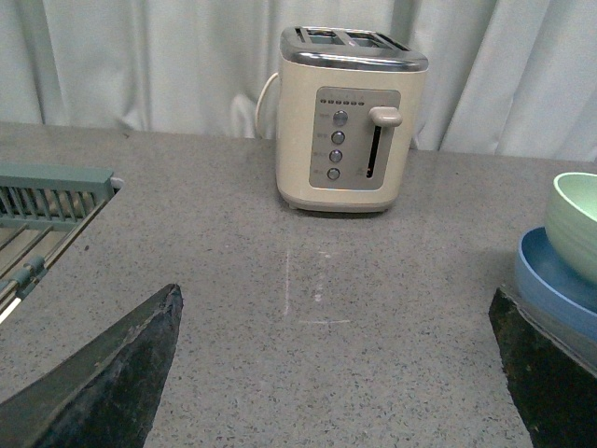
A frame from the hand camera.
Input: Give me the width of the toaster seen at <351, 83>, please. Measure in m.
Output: 0.153 meters.
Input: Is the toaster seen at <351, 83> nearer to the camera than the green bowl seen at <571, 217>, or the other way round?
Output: The green bowl.
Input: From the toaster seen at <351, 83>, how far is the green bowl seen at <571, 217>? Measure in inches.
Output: 8.9 inches.
